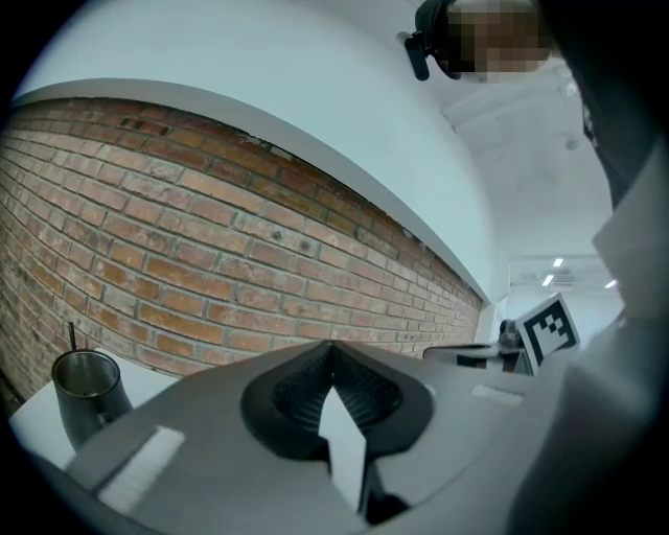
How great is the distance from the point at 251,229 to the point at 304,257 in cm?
16.2

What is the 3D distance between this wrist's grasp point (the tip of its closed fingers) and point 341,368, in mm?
22

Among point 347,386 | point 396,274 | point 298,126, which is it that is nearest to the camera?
point 347,386

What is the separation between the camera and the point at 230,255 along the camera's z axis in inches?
13.64

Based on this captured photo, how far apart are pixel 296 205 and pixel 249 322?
1.127 feet

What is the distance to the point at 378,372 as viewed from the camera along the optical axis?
2.51 inches

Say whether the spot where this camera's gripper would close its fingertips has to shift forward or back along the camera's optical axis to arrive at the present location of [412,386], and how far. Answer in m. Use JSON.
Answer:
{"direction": "back", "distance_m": 0.060}

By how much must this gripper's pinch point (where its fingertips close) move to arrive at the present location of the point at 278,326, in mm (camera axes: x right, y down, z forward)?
(-155, 111, 294)

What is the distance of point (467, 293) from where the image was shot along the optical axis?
4.056 ft

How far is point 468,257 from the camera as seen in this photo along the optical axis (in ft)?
2.792

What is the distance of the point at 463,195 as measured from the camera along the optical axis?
85.9 centimetres

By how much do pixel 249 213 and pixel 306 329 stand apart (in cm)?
35.9

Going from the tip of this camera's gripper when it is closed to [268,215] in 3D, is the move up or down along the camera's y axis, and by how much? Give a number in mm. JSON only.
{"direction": "up", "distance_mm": 188}

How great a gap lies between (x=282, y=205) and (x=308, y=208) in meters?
0.078

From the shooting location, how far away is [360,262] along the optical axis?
54.6 cm

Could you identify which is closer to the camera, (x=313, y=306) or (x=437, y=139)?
(x=313, y=306)

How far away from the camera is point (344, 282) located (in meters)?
0.512

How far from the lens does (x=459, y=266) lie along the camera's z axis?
2.664ft

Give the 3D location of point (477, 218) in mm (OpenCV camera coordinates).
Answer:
(1253, -413, 1057)

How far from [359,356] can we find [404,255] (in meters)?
0.676

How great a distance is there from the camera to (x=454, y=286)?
101.6cm

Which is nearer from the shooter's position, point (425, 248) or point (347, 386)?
point (347, 386)

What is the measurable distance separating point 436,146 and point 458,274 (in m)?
0.825

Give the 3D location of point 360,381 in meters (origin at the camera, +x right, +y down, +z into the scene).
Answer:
(0.015, 0.064, 0.075)

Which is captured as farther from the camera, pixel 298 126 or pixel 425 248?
pixel 425 248

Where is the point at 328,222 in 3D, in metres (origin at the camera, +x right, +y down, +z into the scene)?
(-0.012, -0.139, 0.484)

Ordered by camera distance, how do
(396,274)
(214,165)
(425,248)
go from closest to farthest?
(214,165), (396,274), (425,248)
